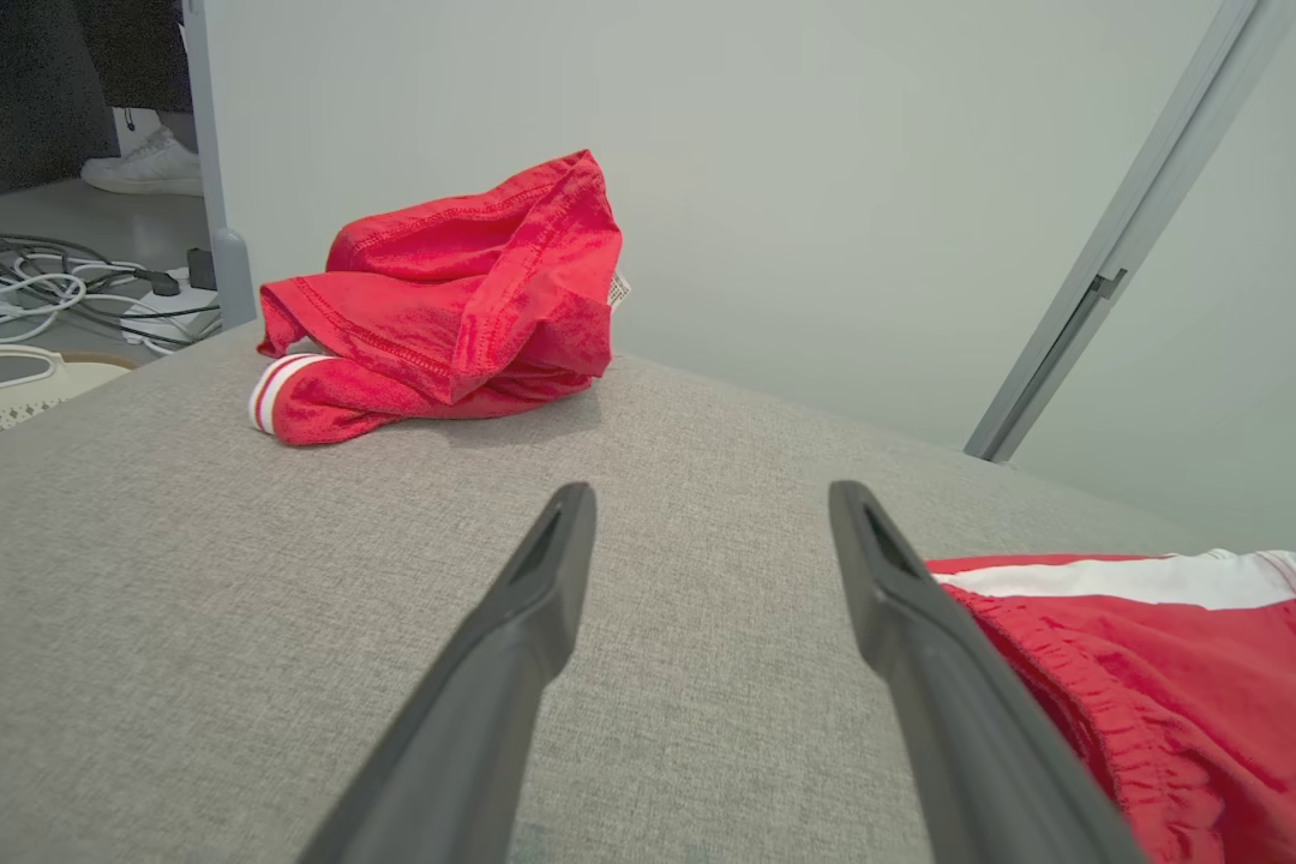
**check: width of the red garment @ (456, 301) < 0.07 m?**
no

